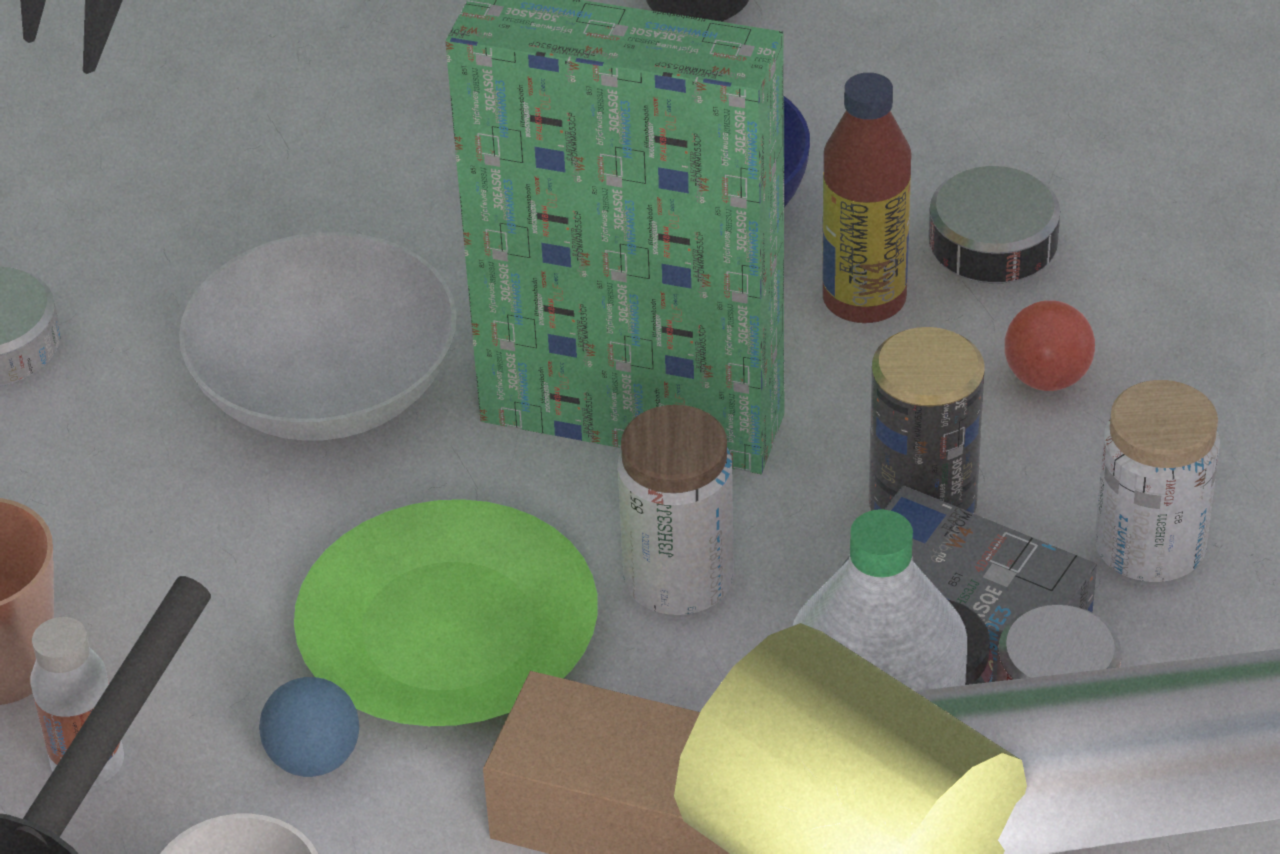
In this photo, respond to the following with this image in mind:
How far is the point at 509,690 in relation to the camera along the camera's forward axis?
1951 millimetres

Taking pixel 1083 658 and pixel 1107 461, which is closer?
pixel 1083 658

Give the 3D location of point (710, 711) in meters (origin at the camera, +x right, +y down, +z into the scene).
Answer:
(0.030, 0.122, 1.450)

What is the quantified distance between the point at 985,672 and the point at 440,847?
0.325 meters

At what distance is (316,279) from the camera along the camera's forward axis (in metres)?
2.184

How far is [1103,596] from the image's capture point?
2004 mm

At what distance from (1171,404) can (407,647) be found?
18.46 inches

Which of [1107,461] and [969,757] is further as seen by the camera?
[1107,461]

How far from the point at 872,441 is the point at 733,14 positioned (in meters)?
0.498

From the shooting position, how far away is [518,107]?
6.328 feet

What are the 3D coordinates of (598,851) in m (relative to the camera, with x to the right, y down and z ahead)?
(-0.023, 0.235, 1.863)

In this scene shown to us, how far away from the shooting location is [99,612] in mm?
2021

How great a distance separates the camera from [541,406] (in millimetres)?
2098

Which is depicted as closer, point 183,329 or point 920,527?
point 920,527

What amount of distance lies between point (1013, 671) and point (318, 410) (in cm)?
53.6

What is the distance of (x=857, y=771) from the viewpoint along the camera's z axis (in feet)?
4.646

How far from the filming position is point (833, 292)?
7.128 feet
